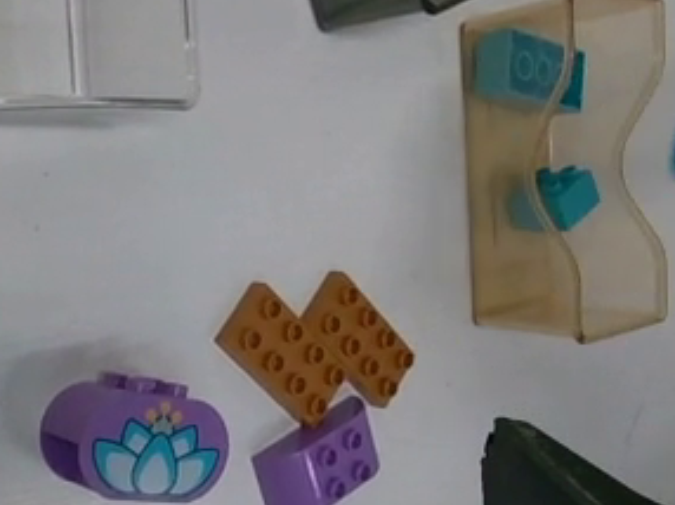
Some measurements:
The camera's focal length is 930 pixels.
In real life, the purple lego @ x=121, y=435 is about 68 millimetres long.
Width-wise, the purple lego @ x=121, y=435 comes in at 43 millimetres.
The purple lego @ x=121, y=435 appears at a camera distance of 321 millimetres.
